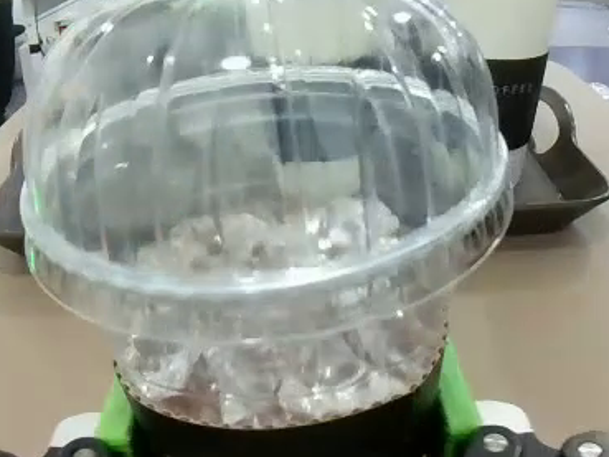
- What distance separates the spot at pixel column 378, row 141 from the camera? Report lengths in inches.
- 3.0 in
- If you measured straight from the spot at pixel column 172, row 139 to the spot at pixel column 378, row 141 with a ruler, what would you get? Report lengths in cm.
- 2.7 cm
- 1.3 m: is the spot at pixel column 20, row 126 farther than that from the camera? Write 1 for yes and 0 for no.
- 0
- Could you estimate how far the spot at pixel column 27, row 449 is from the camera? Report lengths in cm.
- 22.4 cm
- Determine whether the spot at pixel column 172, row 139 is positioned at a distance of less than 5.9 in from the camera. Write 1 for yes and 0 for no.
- 1
